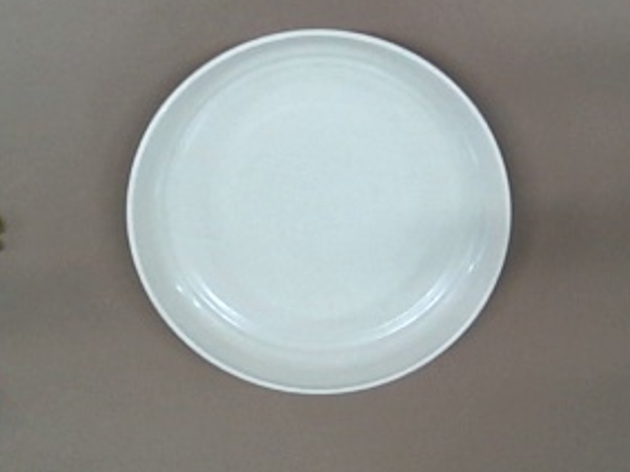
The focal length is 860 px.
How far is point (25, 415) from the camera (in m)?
0.497
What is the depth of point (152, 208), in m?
0.449
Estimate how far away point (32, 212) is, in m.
0.463
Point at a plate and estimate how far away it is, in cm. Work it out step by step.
Position in the image: (319, 190)
Opposite edges: (186, 80), (451, 344)
Size in pixels = sqrt((451 - 186)^2 + (344 - 80)^2) = 374 px
Actual size ≈ 19.8 cm
Distance = focal length * actual size / size in pixels = 860 * 19.8 / 374 = 45.5 cm
